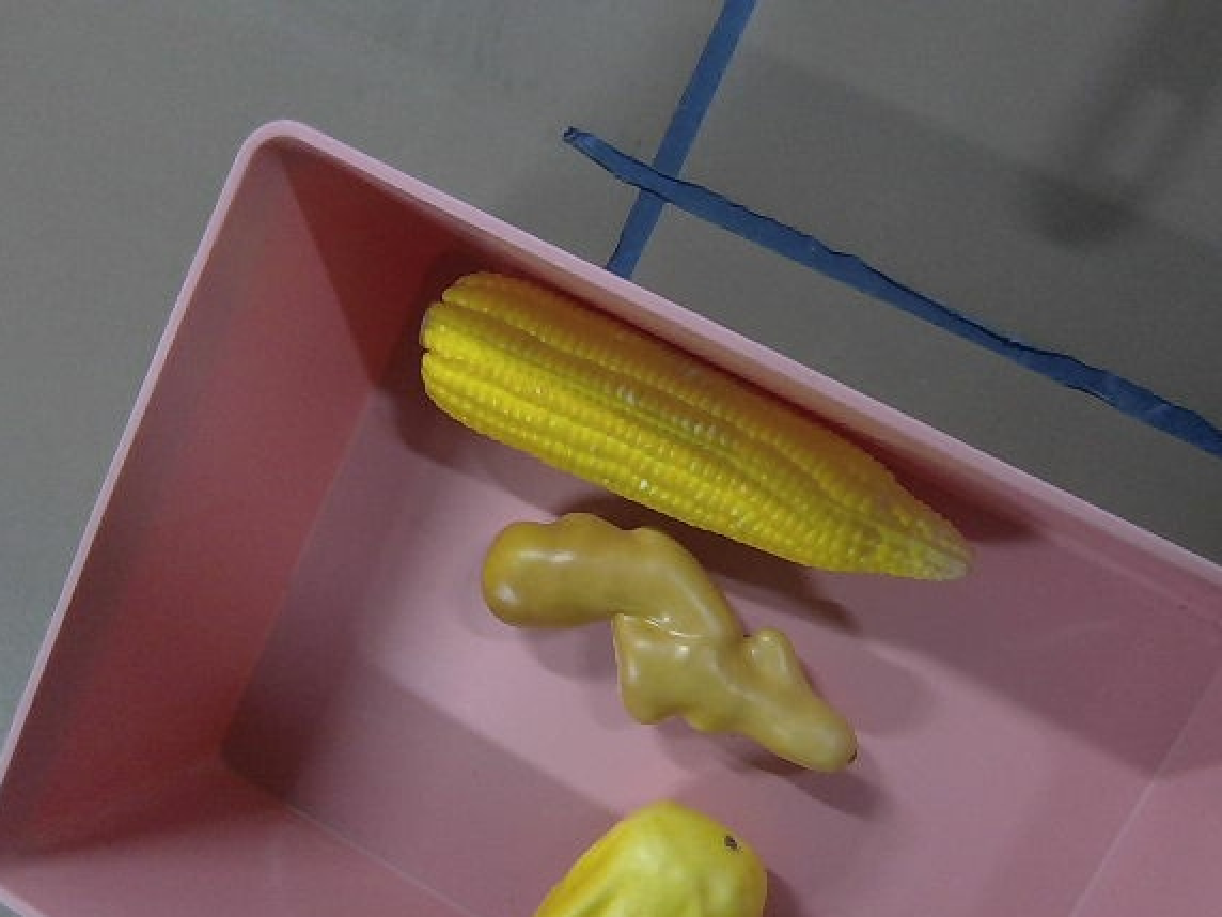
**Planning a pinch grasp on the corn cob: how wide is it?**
4.5 cm

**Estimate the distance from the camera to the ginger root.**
32.3 cm

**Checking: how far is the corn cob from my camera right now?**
30.0 cm

